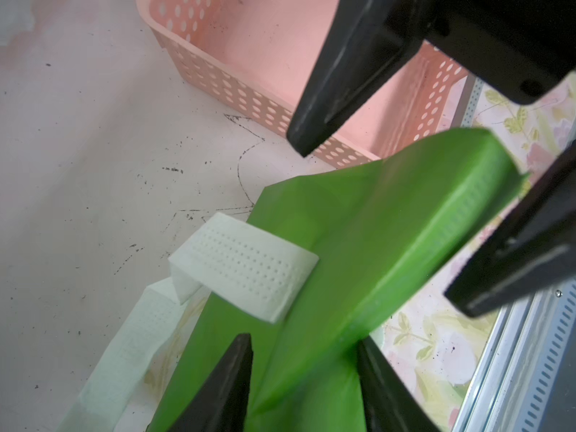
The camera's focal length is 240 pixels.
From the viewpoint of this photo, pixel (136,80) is two hundred fifty-seven millimetres away.
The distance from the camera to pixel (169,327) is one hundred twenty-six millimetres.
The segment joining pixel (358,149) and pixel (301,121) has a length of one hundred fifty-three millimetres.
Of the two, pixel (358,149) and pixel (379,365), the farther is pixel (358,149).
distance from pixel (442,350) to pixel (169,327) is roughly three hundred forty millimetres
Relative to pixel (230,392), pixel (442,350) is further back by two hundred forty millimetres.
